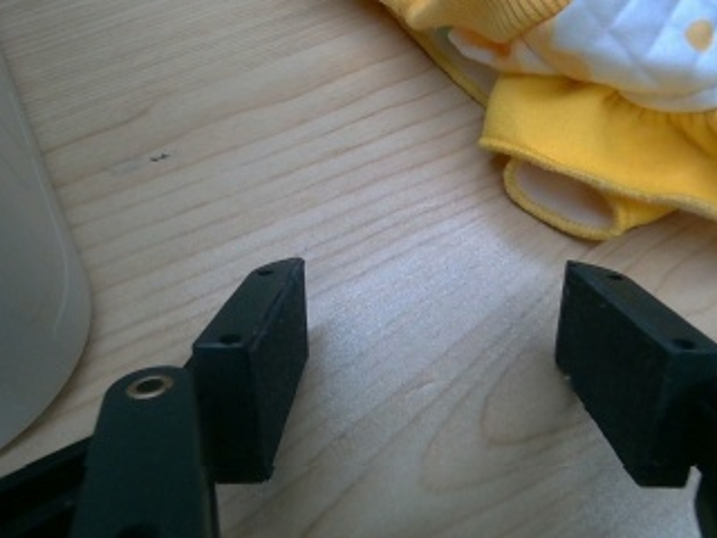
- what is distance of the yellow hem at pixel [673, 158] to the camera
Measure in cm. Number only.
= 11.6
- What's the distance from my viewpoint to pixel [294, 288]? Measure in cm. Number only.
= 8.8
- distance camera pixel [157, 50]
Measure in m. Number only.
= 0.164
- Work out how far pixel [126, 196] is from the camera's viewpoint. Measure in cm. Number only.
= 13.4
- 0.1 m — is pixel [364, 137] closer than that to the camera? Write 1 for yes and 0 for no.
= 0
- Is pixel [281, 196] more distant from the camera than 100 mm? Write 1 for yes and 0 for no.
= 1
